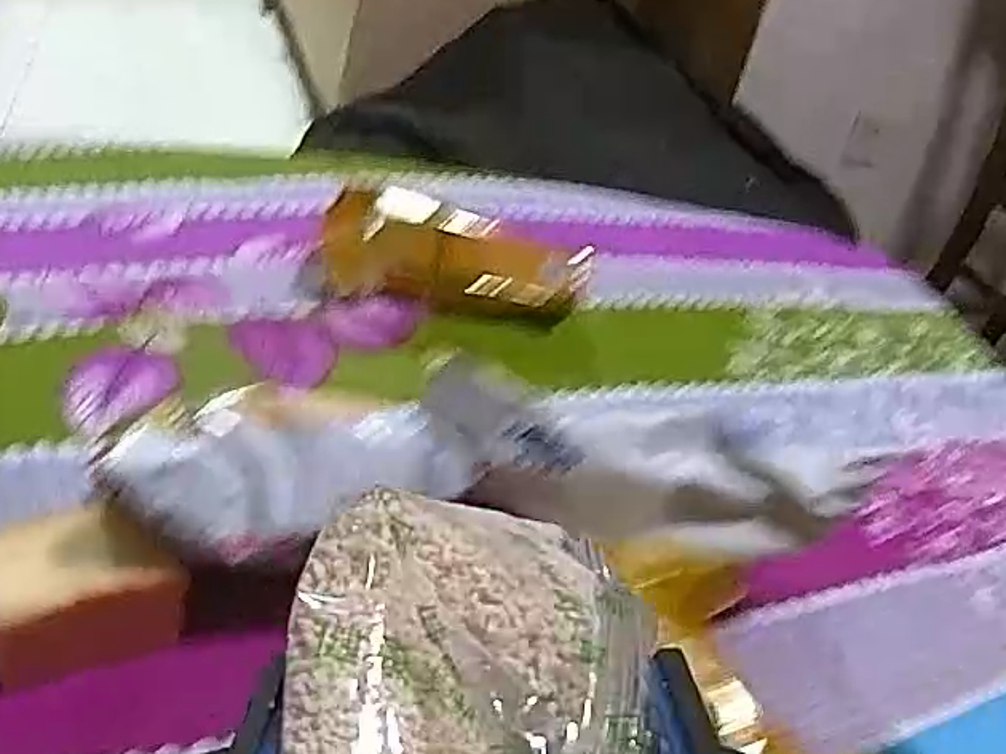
> Between the claim that the silver-white wrapper is further left than the tan sponge-like block at [72, 599] and the claim that the tan sponge-like block at [72, 599] is further left than the silver-white wrapper, which is mistaken, the first claim or the second claim?
the first claim
> Turn the picture upside down. Is the silver-white wrapper now to the right or left of the tan sponge-like block at [72, 599]?
left
> If you read the image row by row starting at the bottom edge, which of the silver-white wrapper or the tan sponge-like block at [72, 599] comes up first?
the tan sponge-like block
